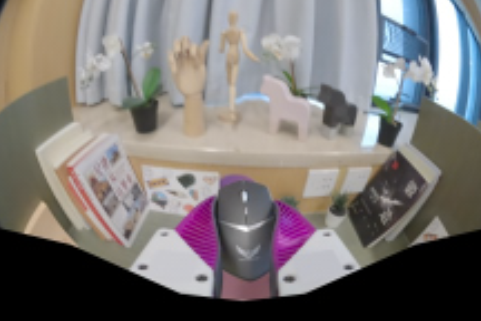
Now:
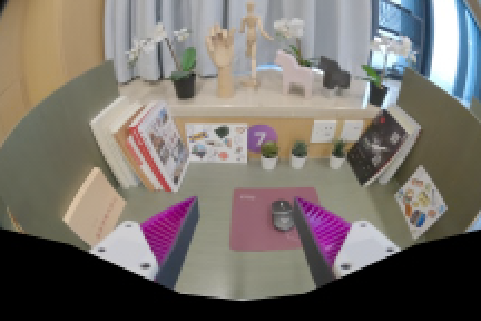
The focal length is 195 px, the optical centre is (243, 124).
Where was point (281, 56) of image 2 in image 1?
[269, 84]
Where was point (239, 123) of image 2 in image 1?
[208, 172]
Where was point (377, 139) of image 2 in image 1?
[388, 190]
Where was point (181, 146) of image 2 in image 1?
[138, 191]
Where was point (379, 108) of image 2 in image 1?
[391, 149]
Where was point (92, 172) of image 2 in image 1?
[39, 207]
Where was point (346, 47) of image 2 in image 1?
[348, 75]
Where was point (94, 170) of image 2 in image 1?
[41, 205]
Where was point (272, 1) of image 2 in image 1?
[264, 17]
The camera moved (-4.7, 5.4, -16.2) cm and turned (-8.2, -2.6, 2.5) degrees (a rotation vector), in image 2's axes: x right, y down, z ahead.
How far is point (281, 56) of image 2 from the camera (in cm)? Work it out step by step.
In image 1: (269, 84)
Lens distortion: small
Corrected for the turn = (269, 84) rotated by (8.2, 2.6, -2.5) degrees = (277, 52)
Parallax in x = 277 - 281 = -4 px, too small to triangulate
Estimated depth: about 63.2 cm
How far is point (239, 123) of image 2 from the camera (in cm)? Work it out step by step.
In image 1: (208, 172)
Lens distortion: small
Corrected for the turn = (208, 172) rotated by (8.2, 2.6, -2.5) degrees = (219, 144)
Parallax in y = 144 - 123 = 21 px
Pixels from centre = 144 - 124 = 20 px
Depth = (focal length * move down - pixels from centre * move ahead) / parallax = (195 * 5.4 - 20 * (-16.2)) / 21 = (1053 - (-324)) / 21 = 1377 / 21 = 65.6 cm
